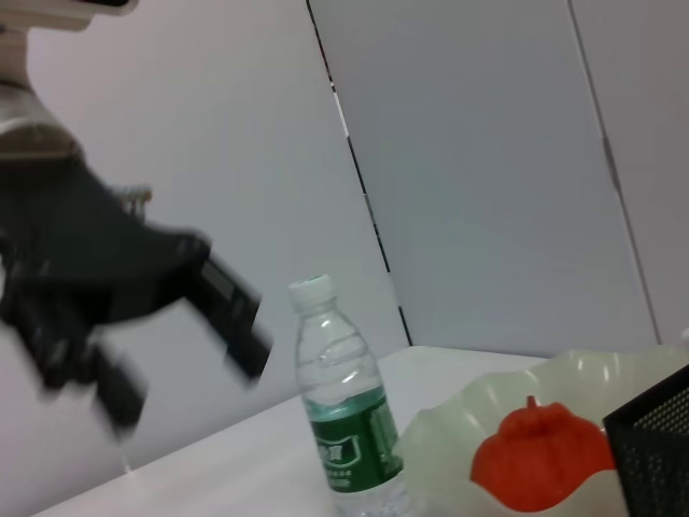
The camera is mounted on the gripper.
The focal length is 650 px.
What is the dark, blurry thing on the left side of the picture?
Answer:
It looks like my gripper, close to the camera.
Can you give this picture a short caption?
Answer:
Robot gripper near a tabletop
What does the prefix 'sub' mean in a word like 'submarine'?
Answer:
It means under or below.
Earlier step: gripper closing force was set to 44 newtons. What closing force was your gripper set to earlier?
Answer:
44 newtons
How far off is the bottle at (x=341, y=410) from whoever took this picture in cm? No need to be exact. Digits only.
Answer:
46
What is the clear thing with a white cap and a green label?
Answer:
A plastic water bottle
